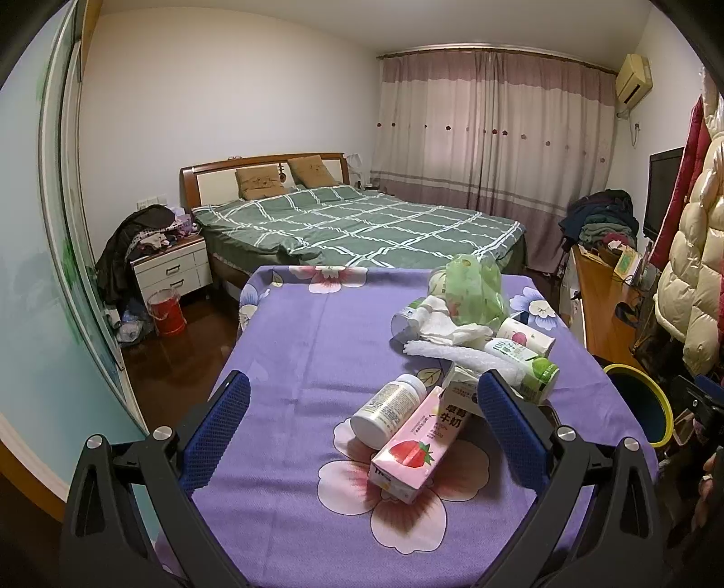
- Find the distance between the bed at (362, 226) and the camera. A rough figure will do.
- 1.7m
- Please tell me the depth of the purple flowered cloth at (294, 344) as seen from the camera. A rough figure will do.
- 0.4m
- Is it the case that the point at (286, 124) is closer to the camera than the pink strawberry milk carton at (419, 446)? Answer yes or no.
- no
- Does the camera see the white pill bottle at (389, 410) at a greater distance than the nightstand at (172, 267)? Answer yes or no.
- no
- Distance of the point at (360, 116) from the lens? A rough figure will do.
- 3.0m
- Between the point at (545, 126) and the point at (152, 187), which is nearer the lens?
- the point at (152, 187)
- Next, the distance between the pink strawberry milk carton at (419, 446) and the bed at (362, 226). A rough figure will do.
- 1.6m
